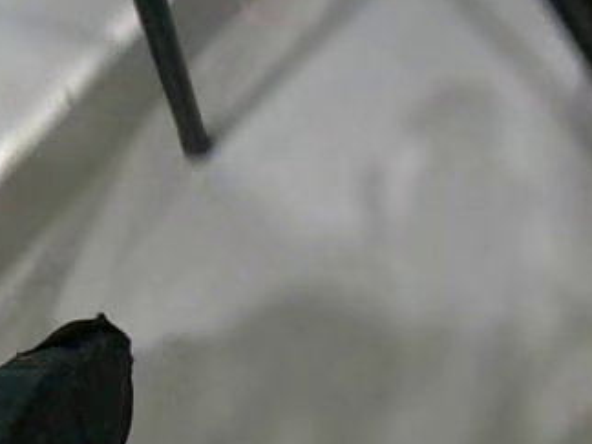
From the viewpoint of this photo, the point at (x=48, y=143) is 61.3 centimetres away.
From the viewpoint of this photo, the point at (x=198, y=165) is 64.1 centimetres away.
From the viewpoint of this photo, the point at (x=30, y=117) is 60.6 centimetres away.
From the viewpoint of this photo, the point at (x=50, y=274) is 62.4 centimetres away.
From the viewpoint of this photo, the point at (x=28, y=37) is 57.6 centimetres away.
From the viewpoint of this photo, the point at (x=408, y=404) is 47.8 centimetres away.
